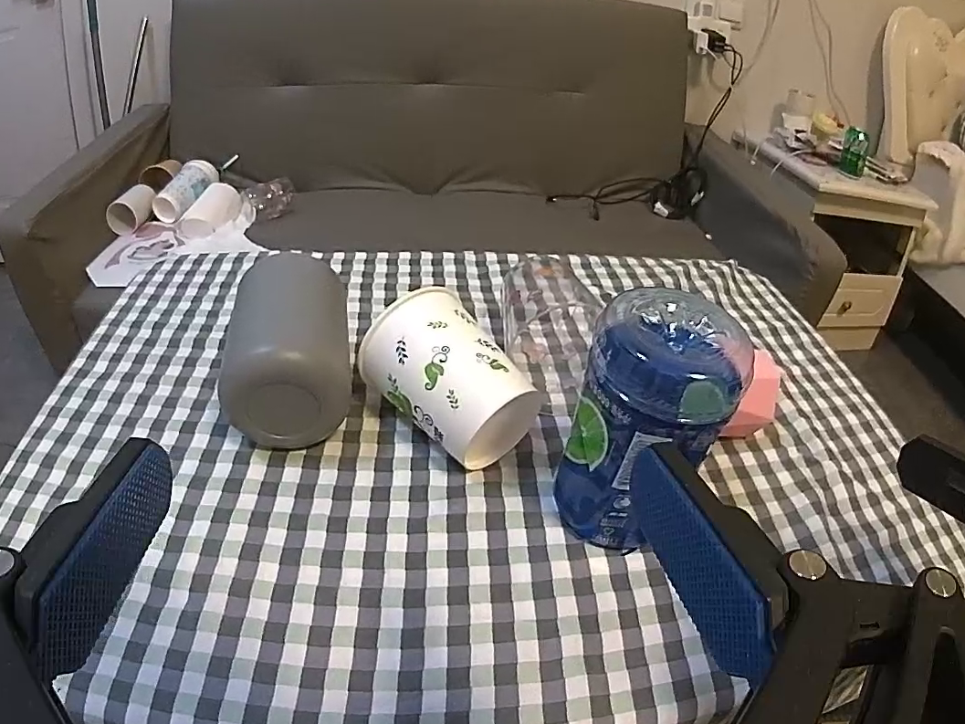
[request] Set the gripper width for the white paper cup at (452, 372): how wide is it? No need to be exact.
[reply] 6 cm
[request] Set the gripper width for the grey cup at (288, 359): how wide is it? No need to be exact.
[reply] 7 cm
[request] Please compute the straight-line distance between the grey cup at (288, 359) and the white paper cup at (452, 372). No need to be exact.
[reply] 8 cm
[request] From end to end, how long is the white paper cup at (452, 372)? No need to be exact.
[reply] 10 cm
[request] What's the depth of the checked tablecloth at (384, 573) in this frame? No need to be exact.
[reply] 23 cm
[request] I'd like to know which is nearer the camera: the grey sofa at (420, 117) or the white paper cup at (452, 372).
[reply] the white paper cup
